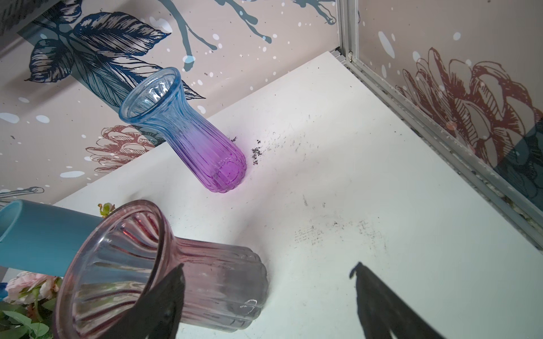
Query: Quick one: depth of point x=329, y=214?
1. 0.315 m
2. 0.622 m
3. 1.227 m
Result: 1.
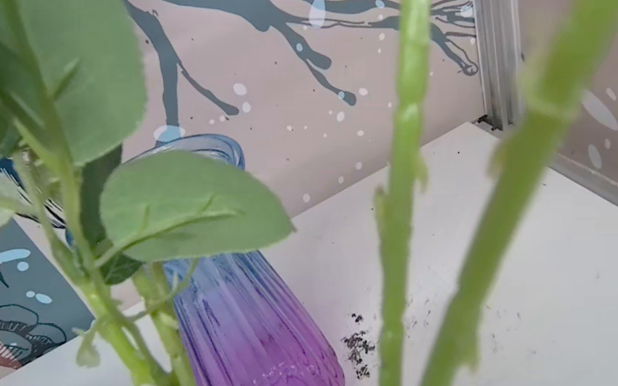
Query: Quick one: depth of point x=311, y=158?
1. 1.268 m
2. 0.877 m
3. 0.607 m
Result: 3.
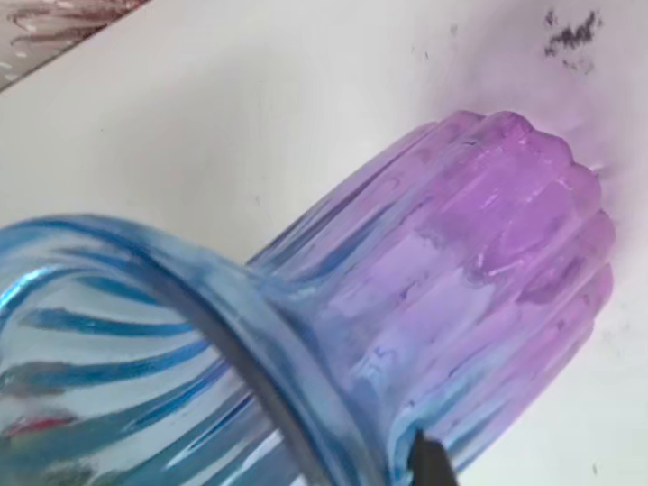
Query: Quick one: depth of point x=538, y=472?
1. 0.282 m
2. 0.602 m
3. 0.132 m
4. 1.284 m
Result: 1.
